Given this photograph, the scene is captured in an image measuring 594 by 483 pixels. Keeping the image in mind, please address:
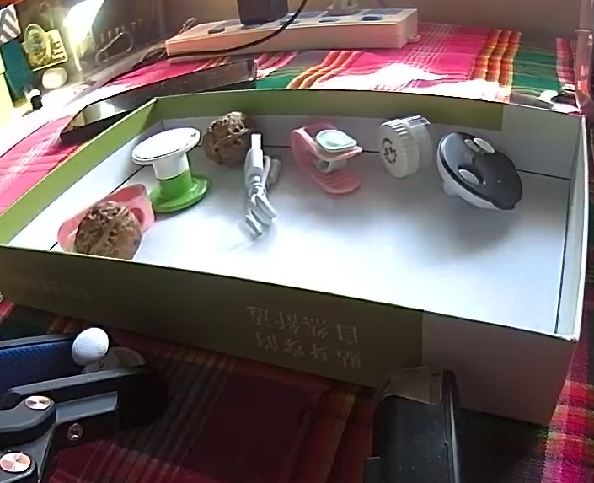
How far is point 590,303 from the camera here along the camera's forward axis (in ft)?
0.526

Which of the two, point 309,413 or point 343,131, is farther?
point 343,131

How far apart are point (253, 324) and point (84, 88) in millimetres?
526

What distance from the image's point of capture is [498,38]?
46.4 cm

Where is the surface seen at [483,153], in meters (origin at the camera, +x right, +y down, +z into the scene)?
(0.079, -0.041, 0.216)

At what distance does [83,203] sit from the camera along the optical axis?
26.6 centimetres

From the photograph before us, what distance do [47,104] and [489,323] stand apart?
0.584 metres

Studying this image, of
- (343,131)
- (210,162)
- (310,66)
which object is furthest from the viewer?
(310,66)

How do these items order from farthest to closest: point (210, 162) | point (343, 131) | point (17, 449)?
1. point (210, 162)
2. point (343, 131)
3. point (17, 449)

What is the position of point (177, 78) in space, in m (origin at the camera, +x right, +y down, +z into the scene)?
(-0.106, -0.143, 0.429)

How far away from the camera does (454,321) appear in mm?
116

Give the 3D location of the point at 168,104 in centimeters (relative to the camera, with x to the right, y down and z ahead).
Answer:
(-8.0, -8.5, 30.3)

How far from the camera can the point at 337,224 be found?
0.217 m

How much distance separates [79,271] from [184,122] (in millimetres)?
154

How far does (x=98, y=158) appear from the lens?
0.271 metres

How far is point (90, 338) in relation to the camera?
0.143 metres

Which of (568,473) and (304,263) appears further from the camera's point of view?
(304,263)

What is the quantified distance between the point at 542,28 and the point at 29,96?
597 mm

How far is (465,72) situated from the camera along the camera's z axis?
37.4 cm

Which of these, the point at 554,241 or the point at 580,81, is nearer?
the point at 554,241

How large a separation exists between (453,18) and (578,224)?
0.474 metres

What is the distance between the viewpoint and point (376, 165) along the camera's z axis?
0.253 m

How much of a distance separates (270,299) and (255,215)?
95 millimetres
